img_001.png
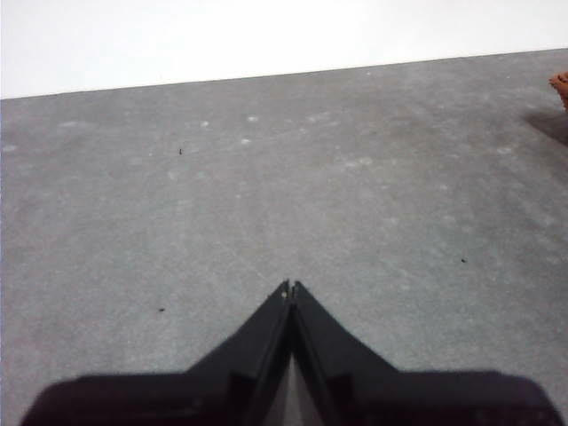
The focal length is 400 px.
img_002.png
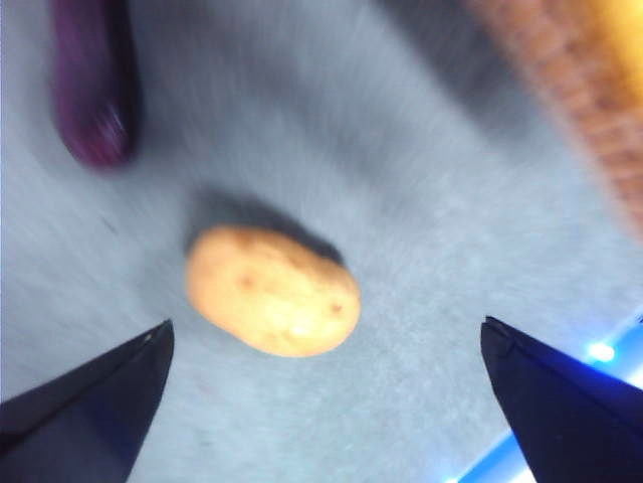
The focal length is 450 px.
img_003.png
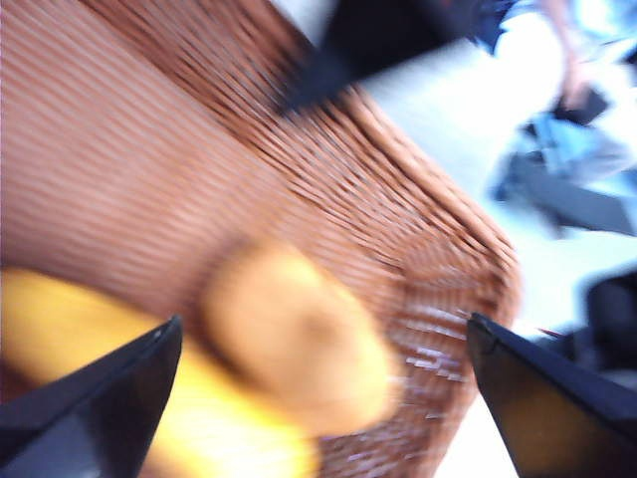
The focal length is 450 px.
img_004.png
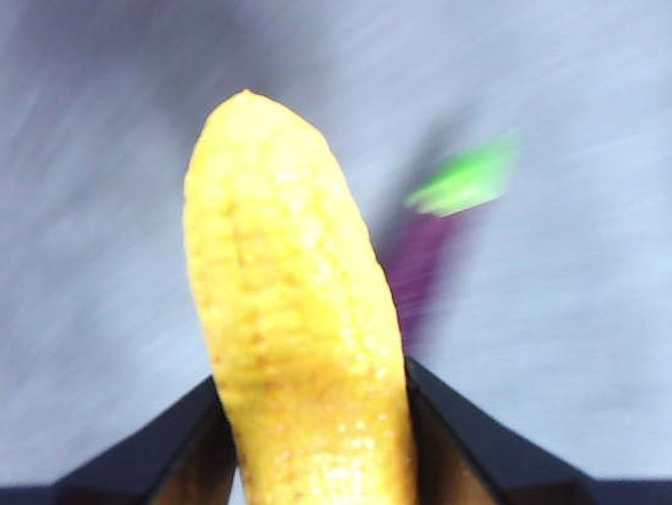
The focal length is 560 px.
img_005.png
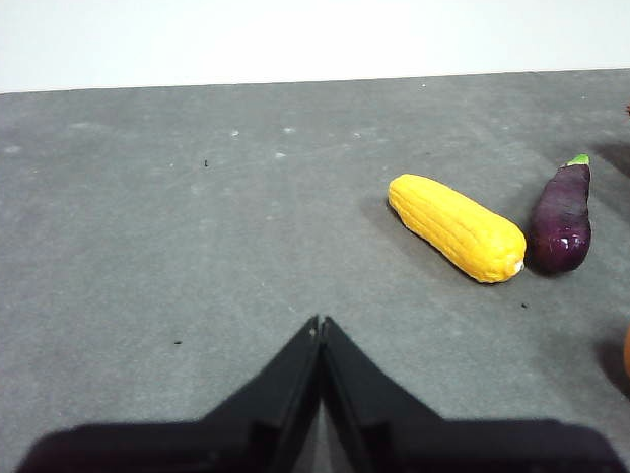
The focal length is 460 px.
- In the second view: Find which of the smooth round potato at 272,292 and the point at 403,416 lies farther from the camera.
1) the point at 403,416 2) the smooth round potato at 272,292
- 1) the point at 403,416
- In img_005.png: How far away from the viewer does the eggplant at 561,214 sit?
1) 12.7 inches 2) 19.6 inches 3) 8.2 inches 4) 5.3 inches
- 1) 12.7 inches
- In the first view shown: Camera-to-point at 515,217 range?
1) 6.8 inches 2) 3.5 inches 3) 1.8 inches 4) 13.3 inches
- 4) 13.3 inches
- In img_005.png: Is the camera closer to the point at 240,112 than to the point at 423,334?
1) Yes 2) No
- 2) No
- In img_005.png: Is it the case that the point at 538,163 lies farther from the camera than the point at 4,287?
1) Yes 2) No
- 1) Yes
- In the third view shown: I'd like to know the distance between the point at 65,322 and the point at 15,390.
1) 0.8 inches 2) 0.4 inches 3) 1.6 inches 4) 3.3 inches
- 3) 1.6 inches
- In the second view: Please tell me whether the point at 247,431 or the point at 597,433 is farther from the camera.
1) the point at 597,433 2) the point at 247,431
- 2) the point at 247,431
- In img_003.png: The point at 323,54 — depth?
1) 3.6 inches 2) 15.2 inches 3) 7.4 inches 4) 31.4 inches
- 3) 7.4 inches
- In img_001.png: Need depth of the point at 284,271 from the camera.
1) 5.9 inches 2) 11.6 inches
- 2) 11.6 inches
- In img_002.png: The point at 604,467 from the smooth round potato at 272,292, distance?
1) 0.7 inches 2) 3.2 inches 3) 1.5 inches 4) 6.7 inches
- 4) 6.7 inches
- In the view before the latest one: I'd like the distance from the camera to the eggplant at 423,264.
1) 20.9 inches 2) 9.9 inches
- 2) 9.9 inches
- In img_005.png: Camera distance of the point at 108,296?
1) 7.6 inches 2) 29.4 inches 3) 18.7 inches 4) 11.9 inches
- 4) 11.9 inches
